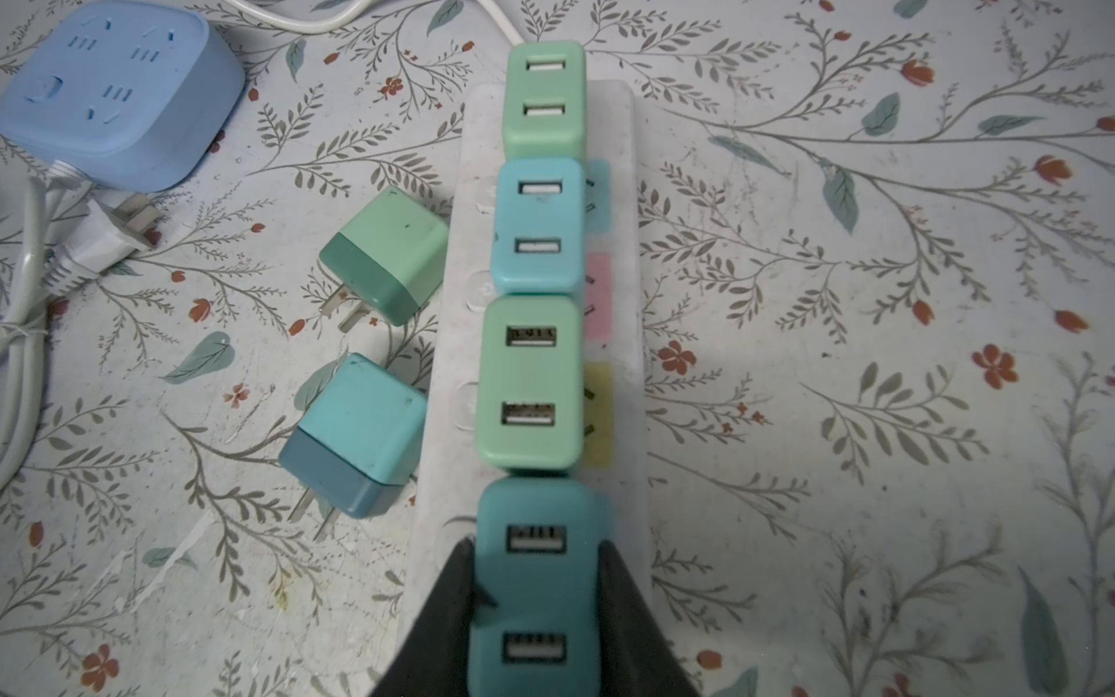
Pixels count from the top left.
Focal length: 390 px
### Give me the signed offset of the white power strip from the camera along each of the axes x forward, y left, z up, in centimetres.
[14.8, 3.3, 0.1]

